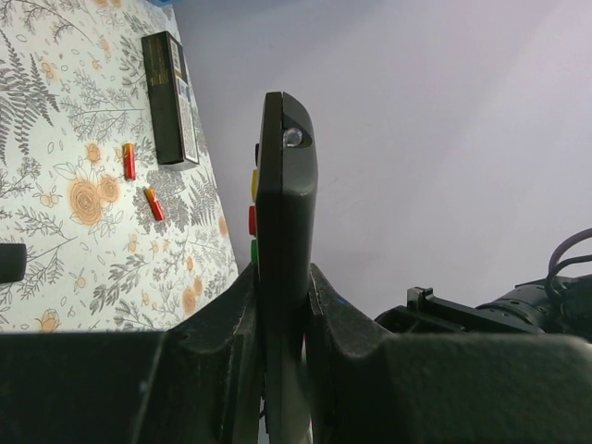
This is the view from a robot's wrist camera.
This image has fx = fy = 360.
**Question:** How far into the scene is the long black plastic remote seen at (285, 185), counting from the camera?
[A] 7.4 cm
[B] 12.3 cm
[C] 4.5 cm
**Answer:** [A]

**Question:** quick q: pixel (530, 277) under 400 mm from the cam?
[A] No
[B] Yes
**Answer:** [A]

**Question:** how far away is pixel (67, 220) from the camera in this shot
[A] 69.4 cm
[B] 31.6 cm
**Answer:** [B]

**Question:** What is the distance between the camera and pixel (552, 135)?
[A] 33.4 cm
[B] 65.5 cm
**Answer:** [B]

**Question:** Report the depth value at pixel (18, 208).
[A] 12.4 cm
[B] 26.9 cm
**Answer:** [B]

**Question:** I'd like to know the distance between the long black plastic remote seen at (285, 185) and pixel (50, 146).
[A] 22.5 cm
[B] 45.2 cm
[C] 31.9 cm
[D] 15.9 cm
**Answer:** [C]

